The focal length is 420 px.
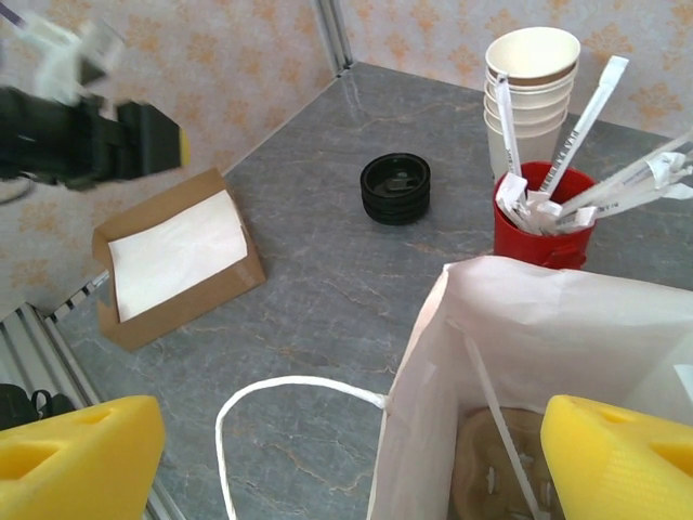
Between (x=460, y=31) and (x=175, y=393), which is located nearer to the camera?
(x=175, y=393)

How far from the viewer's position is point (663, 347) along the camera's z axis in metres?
0.190

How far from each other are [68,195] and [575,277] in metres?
0.704

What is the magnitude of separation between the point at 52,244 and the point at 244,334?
0.374 metres

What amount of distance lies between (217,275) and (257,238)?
0.113 m

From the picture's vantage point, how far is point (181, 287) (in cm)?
57.6

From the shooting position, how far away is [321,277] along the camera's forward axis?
1.796ft

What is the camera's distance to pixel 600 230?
487mm

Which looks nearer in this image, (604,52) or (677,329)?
(677,329)

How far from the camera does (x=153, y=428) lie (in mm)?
90

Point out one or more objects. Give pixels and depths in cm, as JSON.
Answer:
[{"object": "open paper bag", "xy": [520, 326], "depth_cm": 21.9}, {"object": "takeout coffee", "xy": [493, 477], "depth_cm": 36.1}]

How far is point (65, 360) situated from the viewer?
0.575 metres

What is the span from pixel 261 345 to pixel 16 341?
0.400 meters

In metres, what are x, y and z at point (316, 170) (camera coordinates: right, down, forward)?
(-0.054, -0.136, 0.674)

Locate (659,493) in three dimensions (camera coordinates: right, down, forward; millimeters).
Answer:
(44, 34, 60)

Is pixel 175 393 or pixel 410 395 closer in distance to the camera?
pixel 410 395

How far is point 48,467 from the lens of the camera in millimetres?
63

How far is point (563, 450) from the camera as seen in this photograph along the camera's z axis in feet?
0.281
